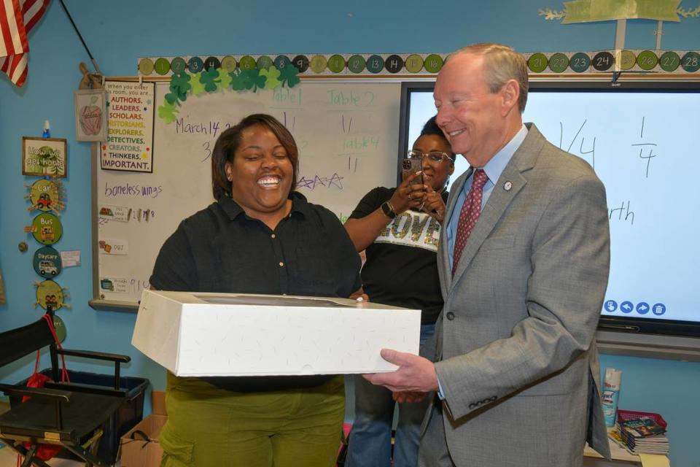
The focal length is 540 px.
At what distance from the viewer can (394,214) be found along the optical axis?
2035mm

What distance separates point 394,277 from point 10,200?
7.83 feet

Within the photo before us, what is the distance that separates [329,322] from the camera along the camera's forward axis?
110 centimetres

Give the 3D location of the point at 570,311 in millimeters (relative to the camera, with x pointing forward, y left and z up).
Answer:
(1100, -453, -161)

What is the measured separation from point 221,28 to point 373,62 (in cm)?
83

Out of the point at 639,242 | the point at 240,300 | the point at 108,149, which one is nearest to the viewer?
the point at 240,300

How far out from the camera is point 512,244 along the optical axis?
1152 millimetres

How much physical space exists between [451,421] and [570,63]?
1828 millimetres

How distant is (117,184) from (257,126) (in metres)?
1.67

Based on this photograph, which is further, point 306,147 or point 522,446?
point 306,147

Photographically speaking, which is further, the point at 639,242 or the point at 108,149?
the point at 108,149

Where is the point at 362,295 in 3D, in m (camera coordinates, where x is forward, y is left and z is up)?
(1.72, -0.04, -0.20)

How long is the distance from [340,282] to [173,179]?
5.35 feet

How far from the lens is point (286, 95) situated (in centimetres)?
271

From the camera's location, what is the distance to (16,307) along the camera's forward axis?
313 cm

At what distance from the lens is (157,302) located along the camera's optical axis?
3.78 ft

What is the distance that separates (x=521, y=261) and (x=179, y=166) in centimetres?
217

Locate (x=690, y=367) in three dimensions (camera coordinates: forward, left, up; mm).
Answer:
(2418, -1539, -604)

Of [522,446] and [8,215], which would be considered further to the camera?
[8,215]

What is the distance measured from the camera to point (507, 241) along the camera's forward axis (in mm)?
1157

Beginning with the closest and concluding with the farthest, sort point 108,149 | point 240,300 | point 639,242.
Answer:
point 240,300 → point 639,242 → point 108,149

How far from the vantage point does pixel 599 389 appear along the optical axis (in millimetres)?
1278

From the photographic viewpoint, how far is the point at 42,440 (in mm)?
2123
